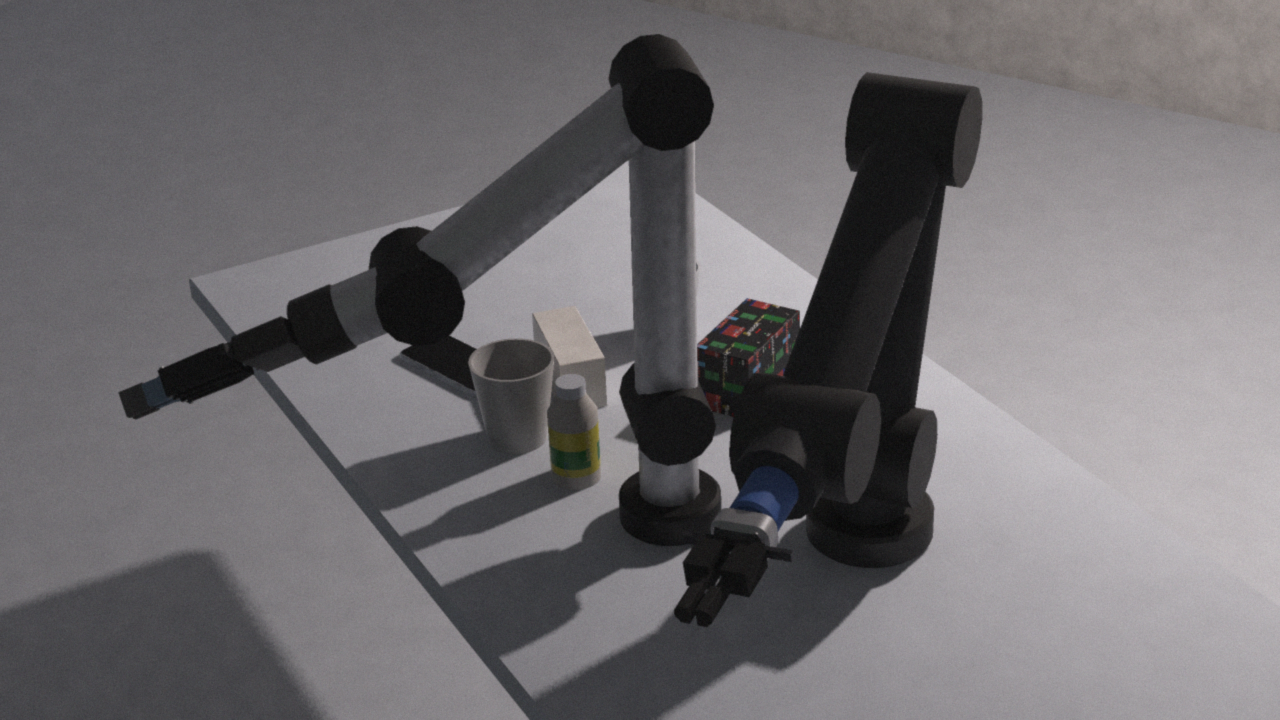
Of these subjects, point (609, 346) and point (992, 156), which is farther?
point (992, 156)

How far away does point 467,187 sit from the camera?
4.277 m

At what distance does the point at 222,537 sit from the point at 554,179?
159.2cm

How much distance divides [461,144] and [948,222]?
1111 mm

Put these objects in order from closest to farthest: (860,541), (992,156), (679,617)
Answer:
(679,617), (860,541), (992,156)

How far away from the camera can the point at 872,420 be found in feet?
5.655

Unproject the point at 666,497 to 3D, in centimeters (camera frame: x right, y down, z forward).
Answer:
(2.6, 13.4, 198.4)

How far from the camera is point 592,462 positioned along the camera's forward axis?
2075 millimetres

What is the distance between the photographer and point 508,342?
2161 mm

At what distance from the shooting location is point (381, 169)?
14.341 feet

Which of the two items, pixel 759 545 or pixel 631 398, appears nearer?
pixel 759 545

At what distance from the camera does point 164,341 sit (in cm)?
375.0

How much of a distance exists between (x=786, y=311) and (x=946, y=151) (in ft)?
1.451

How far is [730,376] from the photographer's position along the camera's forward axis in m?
2.168

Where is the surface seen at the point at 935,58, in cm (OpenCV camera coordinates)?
(69.6, -71.0, 477.6)

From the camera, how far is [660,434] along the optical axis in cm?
192.9

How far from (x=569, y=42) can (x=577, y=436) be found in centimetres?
304.8

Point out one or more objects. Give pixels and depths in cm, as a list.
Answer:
- box (572, 349): 220.9 cm
